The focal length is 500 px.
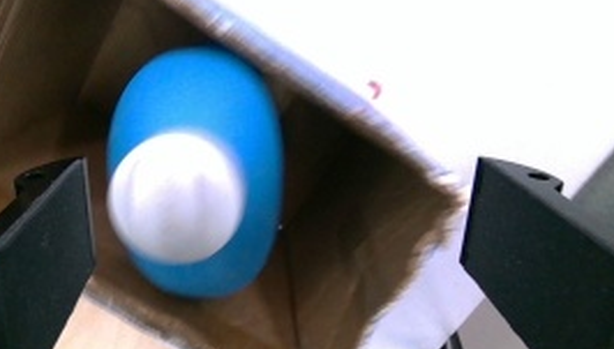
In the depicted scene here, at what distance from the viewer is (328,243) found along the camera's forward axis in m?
0.240

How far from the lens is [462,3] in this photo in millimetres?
303

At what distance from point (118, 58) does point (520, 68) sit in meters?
0.239

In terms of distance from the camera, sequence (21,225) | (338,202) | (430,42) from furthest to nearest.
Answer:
(430,42), (338,202), (21,225)

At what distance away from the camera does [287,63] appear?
0.468ft

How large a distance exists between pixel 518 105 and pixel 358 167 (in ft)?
0.411

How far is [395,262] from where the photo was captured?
0.173 metres

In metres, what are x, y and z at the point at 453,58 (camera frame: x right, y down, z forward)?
(0.085, -0.069, 0.312)

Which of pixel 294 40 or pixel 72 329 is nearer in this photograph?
pixel 294 40

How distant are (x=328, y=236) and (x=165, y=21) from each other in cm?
15.3

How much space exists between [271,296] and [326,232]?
0.043m

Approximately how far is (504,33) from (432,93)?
51 mm

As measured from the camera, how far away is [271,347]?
0.641 ft

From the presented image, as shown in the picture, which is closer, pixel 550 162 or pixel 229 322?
pixel 229 322

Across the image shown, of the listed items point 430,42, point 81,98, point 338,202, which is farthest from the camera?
point 430,42

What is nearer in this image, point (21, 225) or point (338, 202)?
point (21, 225)

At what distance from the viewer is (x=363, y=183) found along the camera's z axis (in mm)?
241

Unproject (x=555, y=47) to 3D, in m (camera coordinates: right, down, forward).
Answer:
(0.143, -0.074, 0.315)

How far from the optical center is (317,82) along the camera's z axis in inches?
5.68

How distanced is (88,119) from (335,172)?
0.145 meters

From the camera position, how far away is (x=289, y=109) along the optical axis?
0.993 feet

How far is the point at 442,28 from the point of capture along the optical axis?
12.06 inches

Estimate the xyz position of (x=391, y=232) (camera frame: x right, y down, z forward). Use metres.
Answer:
(0.030, 0.021, 0.187)
